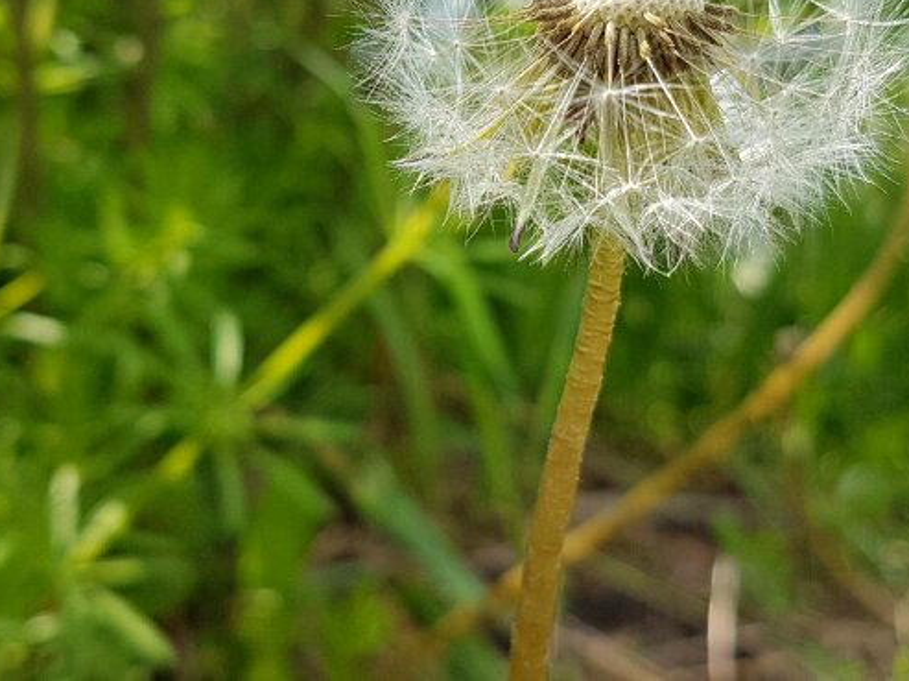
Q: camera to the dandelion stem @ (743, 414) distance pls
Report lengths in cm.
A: 20.0 cm
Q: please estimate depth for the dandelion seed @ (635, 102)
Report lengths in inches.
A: 5.4 in
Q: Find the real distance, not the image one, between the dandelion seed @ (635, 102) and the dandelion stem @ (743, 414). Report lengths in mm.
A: 72 mm
